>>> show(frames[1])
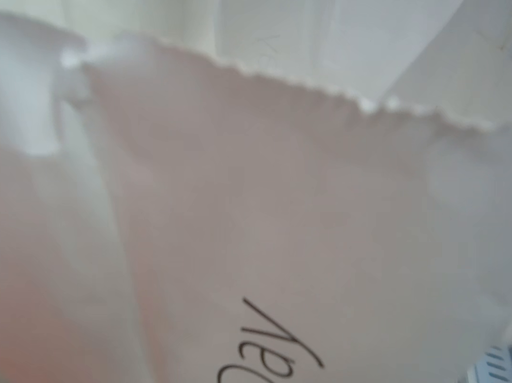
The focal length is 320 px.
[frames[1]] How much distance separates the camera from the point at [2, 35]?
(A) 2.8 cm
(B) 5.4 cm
(B) 5.4 cm
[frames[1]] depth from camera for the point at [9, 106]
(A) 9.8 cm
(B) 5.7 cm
(B) 5.7 cm
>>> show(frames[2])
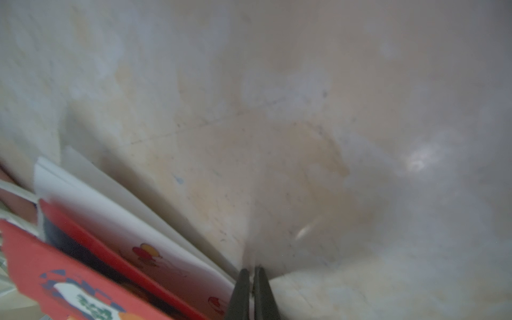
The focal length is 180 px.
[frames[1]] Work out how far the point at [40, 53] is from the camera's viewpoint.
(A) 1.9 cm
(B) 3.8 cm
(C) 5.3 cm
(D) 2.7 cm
(C) 5.3 cm
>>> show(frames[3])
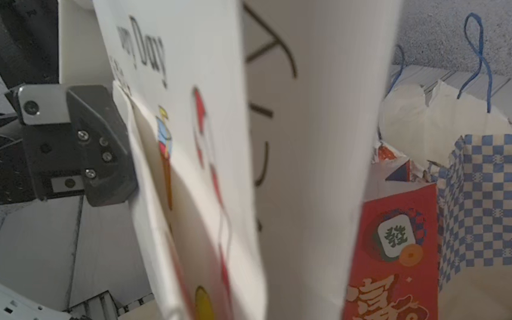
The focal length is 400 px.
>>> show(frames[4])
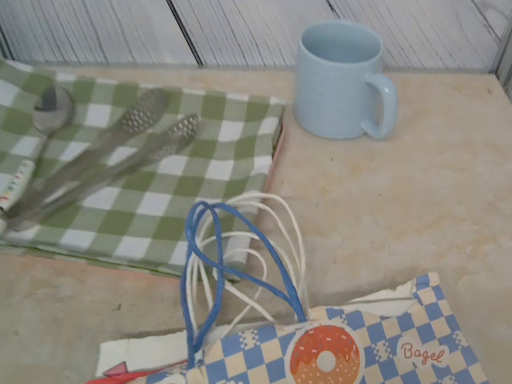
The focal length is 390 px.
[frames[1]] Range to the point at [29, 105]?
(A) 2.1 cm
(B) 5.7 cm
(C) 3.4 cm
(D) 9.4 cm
(B) 5.7 cm
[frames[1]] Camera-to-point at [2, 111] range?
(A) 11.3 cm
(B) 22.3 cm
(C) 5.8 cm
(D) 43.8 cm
(C) 5.8 cm
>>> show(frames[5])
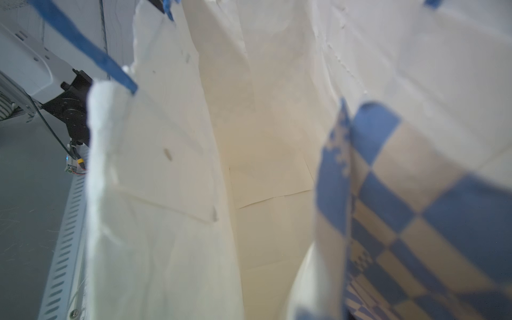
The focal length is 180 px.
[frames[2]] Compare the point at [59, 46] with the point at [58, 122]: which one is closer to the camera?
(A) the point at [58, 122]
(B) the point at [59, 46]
(B) the point at [59, 46]
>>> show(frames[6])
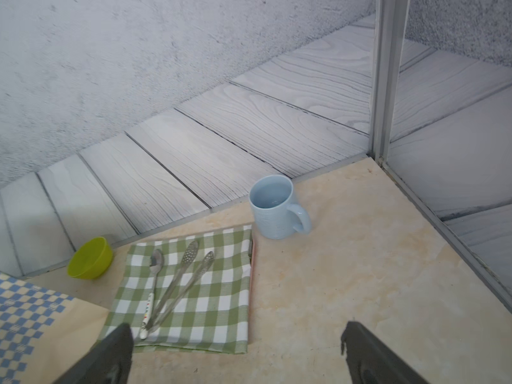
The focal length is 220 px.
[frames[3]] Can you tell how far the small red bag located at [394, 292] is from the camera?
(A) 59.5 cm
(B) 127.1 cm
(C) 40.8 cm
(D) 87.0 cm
(C) 40.8 cm
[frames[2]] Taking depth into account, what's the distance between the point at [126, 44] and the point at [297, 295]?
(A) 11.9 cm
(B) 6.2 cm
(A) 11.9 cm
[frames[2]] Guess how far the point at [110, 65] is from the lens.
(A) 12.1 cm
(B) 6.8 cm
(B) 6.8 cm
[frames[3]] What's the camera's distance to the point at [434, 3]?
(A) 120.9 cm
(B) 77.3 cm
(B) 77.3 cm
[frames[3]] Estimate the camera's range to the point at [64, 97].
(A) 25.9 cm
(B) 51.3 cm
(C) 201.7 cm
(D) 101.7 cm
(A) 25.9 cm
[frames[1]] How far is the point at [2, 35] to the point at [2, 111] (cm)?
1.1 cm
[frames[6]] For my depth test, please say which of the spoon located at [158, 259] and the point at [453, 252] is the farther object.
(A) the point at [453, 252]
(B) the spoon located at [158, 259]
(B) the spoon located at [158, 259]
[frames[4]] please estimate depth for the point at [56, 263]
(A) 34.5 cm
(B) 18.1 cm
(A) 34.5 cm
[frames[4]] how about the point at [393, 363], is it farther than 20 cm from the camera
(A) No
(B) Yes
(B) Yes
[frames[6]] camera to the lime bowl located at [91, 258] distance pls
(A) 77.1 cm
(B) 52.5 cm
(B) 52.5 cm
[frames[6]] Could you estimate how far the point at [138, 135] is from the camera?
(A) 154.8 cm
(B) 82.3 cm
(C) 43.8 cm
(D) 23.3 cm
(C) 43.8 cm
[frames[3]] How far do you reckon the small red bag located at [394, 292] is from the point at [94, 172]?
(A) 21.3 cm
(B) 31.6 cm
(B) 31.6 cm
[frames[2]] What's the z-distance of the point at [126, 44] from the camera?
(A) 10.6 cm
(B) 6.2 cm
(B) 6.2 cm
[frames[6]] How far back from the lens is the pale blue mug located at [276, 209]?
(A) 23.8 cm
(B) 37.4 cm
(B) 37.4 cm
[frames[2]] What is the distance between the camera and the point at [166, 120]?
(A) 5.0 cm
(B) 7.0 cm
(B) 7.0 cm
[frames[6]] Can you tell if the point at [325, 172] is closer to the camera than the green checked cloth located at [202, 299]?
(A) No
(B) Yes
(A) No
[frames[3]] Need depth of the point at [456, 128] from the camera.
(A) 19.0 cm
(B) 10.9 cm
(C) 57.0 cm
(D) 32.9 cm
(C) 57.0 cm
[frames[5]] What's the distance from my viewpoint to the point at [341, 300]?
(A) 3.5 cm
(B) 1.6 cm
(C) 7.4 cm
(C) 7.4 cm
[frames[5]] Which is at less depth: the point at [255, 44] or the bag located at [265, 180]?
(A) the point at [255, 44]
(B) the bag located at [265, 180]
(A) the point at [255, 44]
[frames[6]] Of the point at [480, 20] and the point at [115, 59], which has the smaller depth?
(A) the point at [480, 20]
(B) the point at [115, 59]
(A) the point at [480, 20]
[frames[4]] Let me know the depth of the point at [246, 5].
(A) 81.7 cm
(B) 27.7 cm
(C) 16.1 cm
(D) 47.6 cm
(D) 47.6 cm
